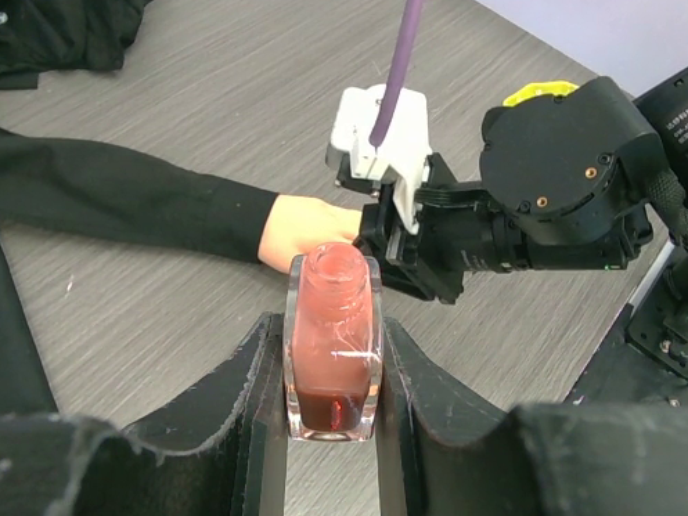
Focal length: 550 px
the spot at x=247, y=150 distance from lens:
56 cm
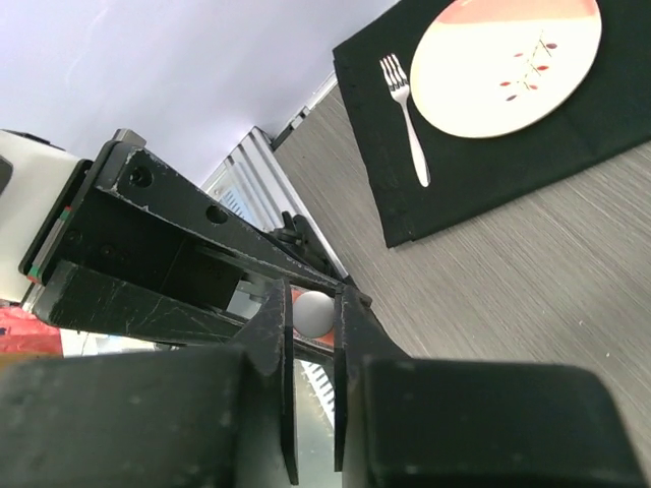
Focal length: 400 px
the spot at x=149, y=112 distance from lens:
60 cm
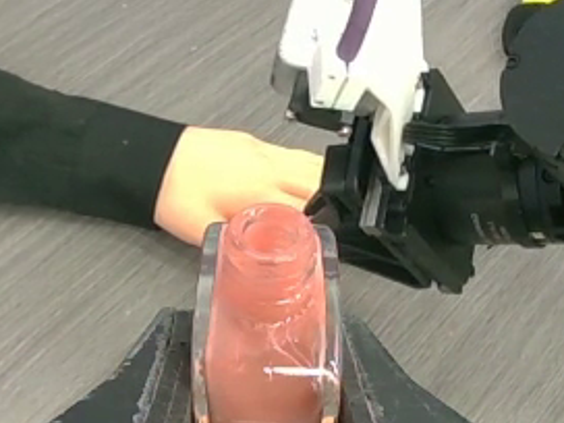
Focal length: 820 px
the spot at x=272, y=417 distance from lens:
11 cm
